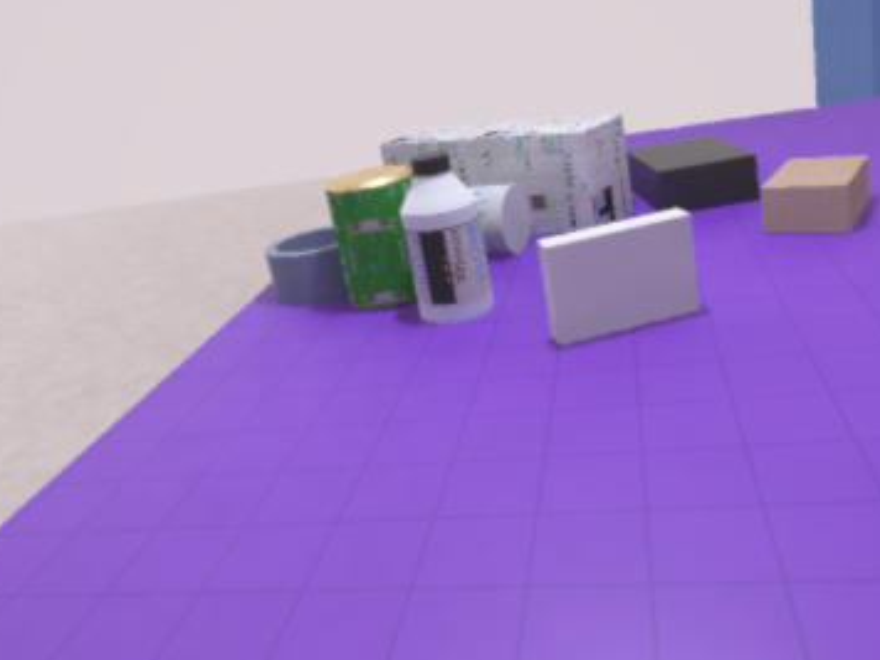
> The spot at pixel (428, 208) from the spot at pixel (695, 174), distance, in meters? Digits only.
0.317
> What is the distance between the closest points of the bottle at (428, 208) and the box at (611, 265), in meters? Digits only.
0.081
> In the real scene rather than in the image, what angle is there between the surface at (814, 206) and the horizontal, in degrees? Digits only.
90
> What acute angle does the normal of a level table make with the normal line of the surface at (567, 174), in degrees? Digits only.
90
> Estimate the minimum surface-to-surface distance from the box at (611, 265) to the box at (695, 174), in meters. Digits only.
0.233
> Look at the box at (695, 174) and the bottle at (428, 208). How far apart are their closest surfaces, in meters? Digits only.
0.232
